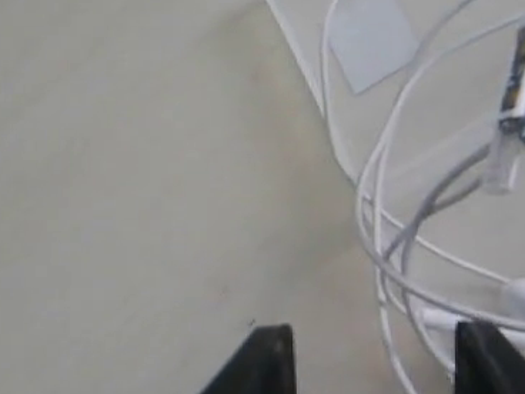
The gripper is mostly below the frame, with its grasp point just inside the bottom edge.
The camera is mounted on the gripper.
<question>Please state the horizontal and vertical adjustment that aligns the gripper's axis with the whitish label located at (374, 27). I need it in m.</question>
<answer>Move 0.002 meters to the right and 0.040 meters up to align with the whitish label located at (374, 27).</answer>
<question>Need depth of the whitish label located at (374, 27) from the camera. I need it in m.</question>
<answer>It's 0.229 meters away.</answer>
